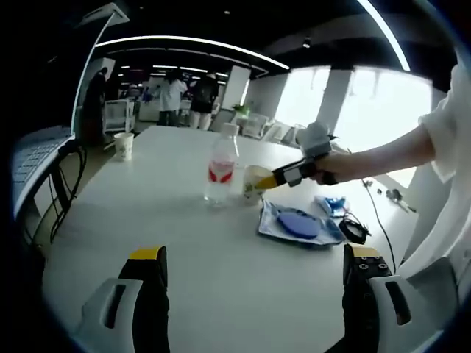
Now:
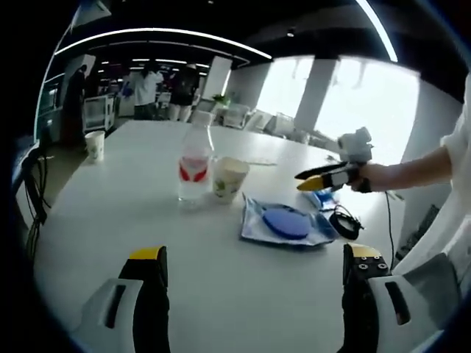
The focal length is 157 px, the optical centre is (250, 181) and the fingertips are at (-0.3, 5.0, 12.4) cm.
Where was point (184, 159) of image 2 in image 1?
[213, 162]
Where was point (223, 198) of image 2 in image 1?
[249, 199]
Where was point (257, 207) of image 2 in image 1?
[274, 209]
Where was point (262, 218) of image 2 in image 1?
[277, 218]
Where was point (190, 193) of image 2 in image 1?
[216, 192]
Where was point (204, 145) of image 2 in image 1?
[230, 152]
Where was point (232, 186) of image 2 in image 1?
[258, 189]
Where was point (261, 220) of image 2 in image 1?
[276, 221]
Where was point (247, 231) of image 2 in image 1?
[263, 228]
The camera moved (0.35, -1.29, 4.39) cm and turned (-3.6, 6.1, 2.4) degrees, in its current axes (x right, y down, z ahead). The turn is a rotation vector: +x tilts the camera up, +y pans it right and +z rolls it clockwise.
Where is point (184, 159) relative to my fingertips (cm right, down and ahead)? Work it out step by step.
Match in image 1: (213, 162)
Lens distortion: small
Without the rotation = (213, 162) rotated by (3.6, -6.1, -2.4) degrees = (193, 153)
Shift in x = 193 - 184 = 9 px, too small to triangulate
Depth by eye ≈ 22.8 cm
Right of the camera ≈ -10.3 cm
Down from the camera ≈ -3.5 cm
Offset = (right, down, depth) - fingertips = (-10.3, -3.5, 22.8) - (-0.3, 5.0, 12.4) = (-10.0, -8.5, 10.4) cm
Between the fingers? no
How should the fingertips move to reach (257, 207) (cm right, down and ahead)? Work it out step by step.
Match in image 1: (274, 209)
Lens distortion: small
Without the rotation = (274, 209) rotated by (3.6, -6.1, -2.4) degrees = (258, 198)
Shift in y = 198 - 207 = -9 px, too small to triangulate
Depth by eye ≈ 32.5 cm
Right of the camera ≈ 1.6 cm
Down from the camera ≈ 5.4 cm
Offset = (right, down, depth) - fingertips = (1.6, 5.4, 32.5) - (-0.3, 5.0, 12.4) = (1.9, 0.4, 20.1) cm
Between the fingers? no
